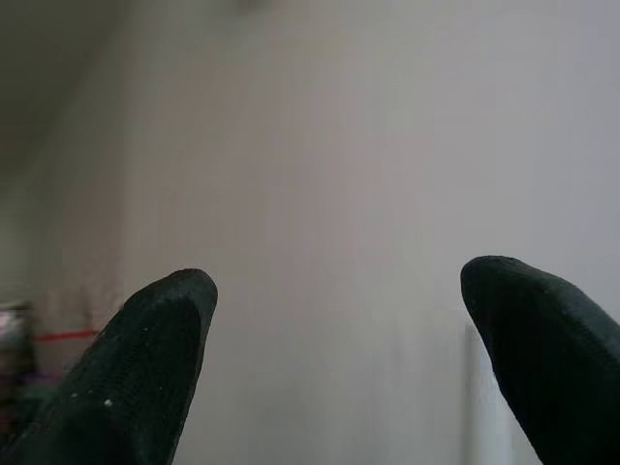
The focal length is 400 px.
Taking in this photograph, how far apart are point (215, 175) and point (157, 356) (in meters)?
0.761

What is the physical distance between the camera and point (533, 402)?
0.073 meters

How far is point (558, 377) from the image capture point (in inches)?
2.63

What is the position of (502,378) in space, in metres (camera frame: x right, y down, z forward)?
(0.040, 0.031, 0.084)

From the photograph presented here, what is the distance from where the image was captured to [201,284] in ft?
0.301

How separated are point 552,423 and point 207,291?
7.4 cm

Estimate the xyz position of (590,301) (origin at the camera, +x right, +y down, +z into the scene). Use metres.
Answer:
(0.049, 0.013, 0.071)

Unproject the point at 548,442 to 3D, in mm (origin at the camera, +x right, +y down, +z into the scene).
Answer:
(41, 37, 70)

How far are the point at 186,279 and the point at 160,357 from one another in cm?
2.4

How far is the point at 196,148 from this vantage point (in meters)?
0.825

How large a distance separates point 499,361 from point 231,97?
0.801 metres

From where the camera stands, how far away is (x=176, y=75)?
87.3 cm

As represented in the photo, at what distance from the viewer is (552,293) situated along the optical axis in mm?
72

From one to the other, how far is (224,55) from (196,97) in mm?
104

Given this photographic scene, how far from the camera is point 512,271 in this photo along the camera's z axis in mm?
85

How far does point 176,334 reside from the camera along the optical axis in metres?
0.075

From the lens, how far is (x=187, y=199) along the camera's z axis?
824mm
